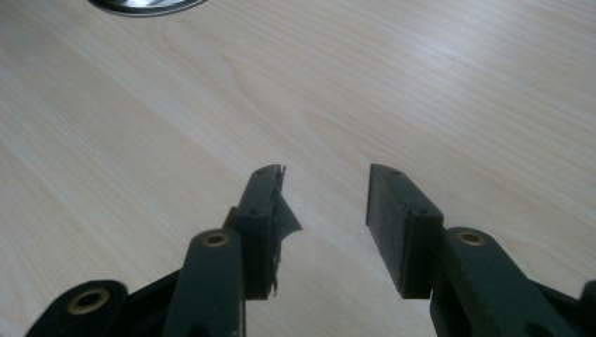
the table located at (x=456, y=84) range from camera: 20 cm
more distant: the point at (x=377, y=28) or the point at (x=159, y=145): the point at (x=377, y=28)
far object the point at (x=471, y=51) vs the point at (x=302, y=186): the point at (x=471, y=51)
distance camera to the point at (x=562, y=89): 20 cm
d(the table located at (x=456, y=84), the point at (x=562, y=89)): 7 cm
